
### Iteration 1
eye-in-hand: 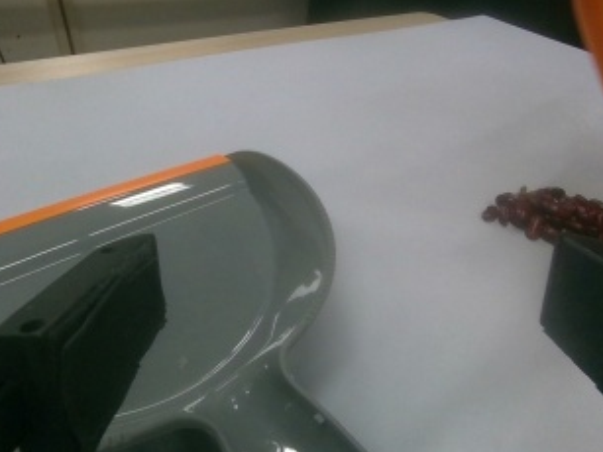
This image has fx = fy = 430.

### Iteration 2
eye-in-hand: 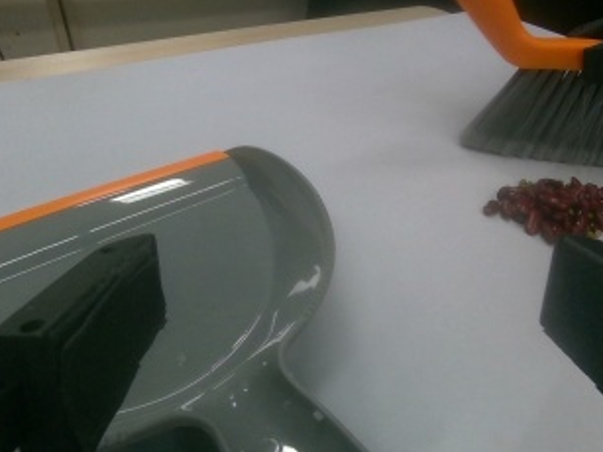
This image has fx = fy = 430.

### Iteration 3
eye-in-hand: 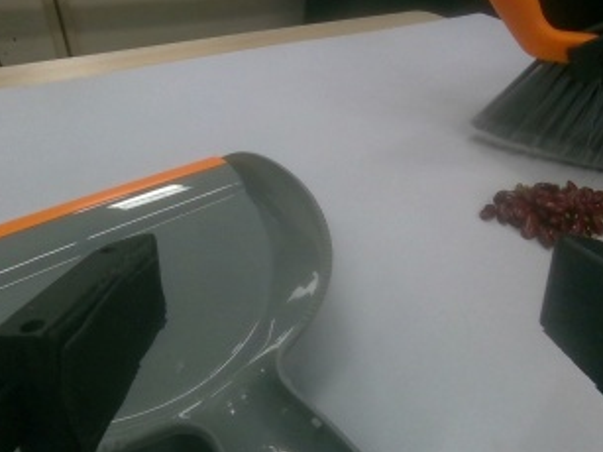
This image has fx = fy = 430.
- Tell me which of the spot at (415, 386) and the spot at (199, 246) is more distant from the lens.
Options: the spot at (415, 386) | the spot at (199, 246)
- the spot at (199, 246)
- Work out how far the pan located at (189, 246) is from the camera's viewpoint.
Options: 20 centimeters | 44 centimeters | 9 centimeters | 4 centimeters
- 20 centimeters
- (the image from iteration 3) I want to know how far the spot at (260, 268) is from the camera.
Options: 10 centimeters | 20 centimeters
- 20 centimeters
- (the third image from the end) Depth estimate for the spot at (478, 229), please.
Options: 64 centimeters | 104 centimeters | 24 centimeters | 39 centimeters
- 24 centimeters
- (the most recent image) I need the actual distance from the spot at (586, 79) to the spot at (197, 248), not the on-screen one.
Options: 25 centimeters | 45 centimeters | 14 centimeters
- 25 centimeters
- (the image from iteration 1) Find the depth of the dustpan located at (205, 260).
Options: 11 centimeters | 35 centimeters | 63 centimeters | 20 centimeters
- 20 centimeters
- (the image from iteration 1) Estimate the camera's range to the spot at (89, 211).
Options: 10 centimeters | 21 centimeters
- 21 centimeters
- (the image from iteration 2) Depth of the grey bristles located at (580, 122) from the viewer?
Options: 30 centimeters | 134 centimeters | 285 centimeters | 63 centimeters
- 30 centimeters
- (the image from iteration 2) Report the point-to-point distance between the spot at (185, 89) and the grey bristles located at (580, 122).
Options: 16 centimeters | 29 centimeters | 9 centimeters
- 29 centimeters
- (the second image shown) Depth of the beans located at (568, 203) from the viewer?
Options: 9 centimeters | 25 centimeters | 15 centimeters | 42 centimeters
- 25 centimeters
